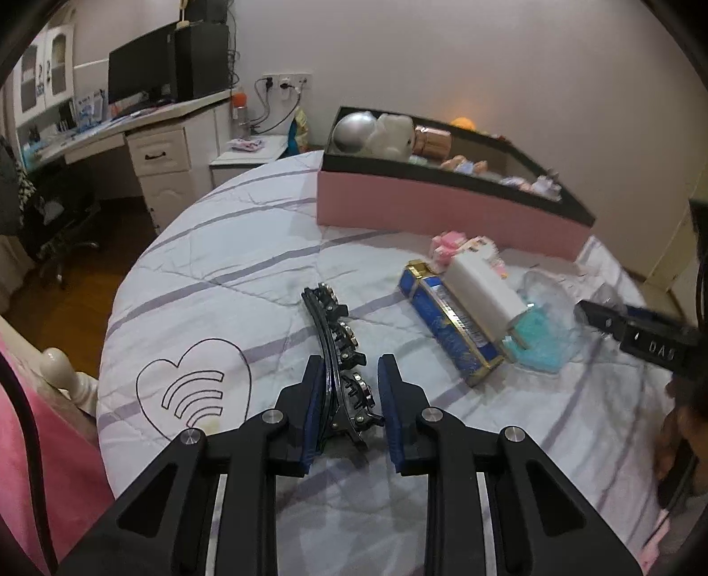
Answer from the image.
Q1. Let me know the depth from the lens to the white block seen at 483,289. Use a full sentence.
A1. From the viewpoint of this photo, the white block seen at 483,289 is 12.8 centimeters away.

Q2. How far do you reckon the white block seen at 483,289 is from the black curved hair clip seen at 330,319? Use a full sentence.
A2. Measured in 3D, the distance from the white block seen at 483,289 to the black curved hair clip seen at 330,319 is 7.8 centimeters.

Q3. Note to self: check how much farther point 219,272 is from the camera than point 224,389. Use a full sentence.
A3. The range offset of point 219,272 beyond point 224,389 is 4.8 centimeters.

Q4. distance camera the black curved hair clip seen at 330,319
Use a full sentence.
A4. The depth of the black curved hair clip seen at 330,319 is 13.3 centimeters.

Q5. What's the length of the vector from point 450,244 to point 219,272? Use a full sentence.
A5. Taking depth into account, point 450,244 and point 219,272 are 15.0 centimeters apart.

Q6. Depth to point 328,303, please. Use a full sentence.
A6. From the viewpoint of this photo, point 328,303 is 13.8 centimeters away.

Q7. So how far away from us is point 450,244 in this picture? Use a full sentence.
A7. Point 450,244 lies at roughly 17.6 centimeters from the camera.

